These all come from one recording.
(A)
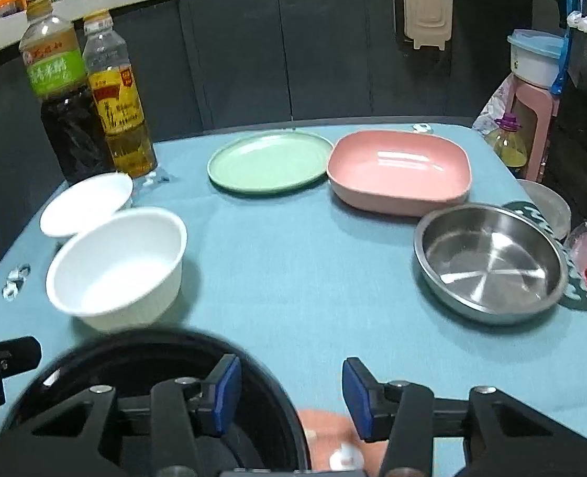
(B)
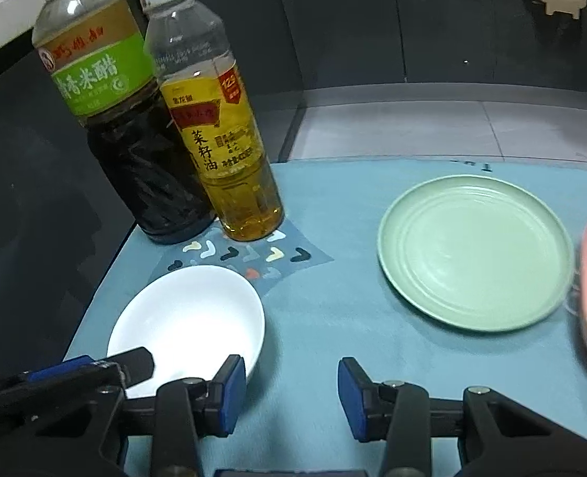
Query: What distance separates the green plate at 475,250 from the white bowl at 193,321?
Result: 20.4 cm
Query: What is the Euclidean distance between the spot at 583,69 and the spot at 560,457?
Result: 158.7 cm
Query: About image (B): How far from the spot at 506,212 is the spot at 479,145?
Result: 103.6 cm
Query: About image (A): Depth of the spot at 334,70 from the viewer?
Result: 147.3 cm
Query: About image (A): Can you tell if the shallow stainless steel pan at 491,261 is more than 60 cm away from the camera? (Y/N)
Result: N
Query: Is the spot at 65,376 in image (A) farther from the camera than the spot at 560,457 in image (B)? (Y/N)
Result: Y
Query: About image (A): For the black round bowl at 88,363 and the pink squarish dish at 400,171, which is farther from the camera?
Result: The pink squarish dish
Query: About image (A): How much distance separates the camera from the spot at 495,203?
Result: 35.1 cm
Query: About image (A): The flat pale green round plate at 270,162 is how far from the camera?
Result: 44.6 cm
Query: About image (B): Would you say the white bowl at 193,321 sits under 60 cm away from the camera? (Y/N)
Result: Y
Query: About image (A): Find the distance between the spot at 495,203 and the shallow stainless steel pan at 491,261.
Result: 9.1 cm
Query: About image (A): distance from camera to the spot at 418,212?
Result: 32.5 cm
